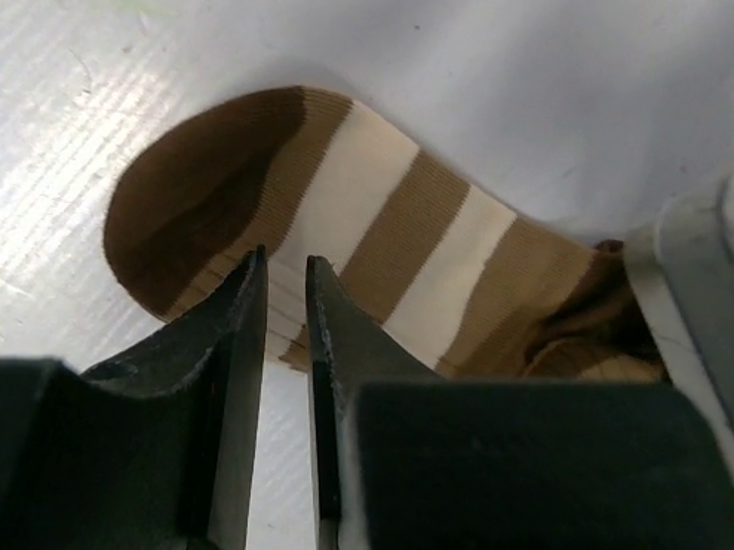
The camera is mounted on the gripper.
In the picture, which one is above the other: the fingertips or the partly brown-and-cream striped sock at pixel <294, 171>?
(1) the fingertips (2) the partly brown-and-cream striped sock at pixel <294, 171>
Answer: (2) the partly brown-and-cream striped sock at pixel <294, 171>
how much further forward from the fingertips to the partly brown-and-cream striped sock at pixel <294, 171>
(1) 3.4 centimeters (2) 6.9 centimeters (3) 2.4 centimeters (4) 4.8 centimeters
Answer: (1) 3.4 centimeters
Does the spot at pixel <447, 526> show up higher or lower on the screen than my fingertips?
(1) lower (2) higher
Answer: (1) lower
